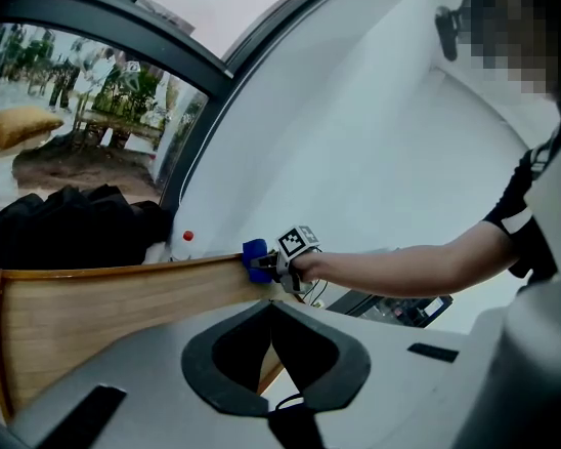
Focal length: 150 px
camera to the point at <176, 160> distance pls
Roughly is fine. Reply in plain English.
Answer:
The point at <176, 160> is at a depth of 51 cm.
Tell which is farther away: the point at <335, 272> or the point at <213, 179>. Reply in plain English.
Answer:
Of the point at <335, 272> and the point at <213, 179>, the more distant from the viewpoint is the point at <213, 179>.
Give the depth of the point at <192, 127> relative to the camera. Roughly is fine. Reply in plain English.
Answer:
From the lens, the point at <192, 127> is about 46 cm away.
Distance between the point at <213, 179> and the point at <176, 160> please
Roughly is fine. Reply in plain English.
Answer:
Going straight from the point at <213, 179> to the point at <176, 160> covers 25 cm.
